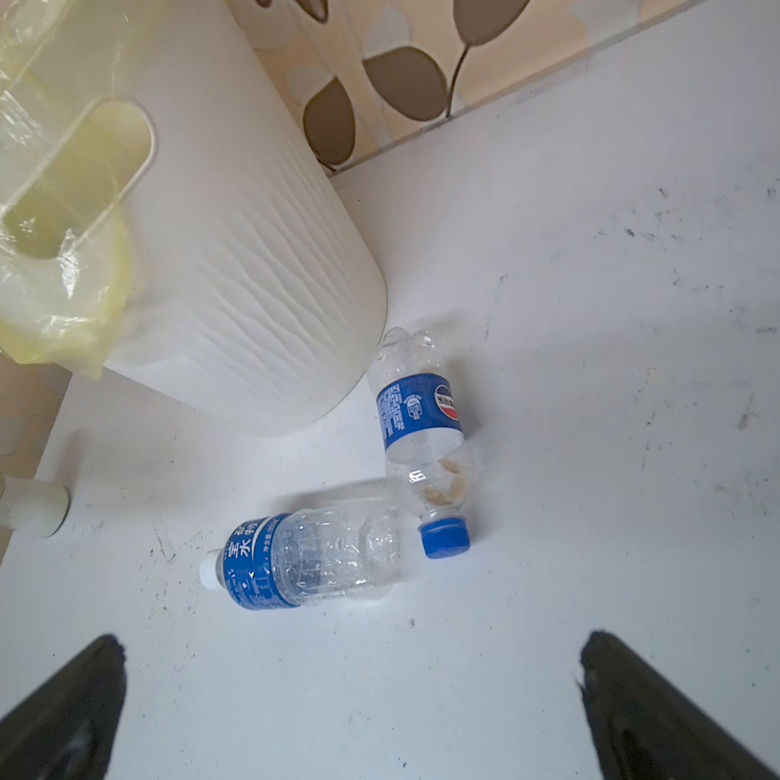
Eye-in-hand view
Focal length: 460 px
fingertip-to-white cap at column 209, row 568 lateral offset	13 centimeters to the left.
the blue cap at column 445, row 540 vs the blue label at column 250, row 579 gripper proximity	The blue cap.
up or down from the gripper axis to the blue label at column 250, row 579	Down.
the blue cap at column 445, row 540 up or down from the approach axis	Down.
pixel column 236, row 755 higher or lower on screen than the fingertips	Lower.
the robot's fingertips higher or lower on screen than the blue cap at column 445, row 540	Lower.
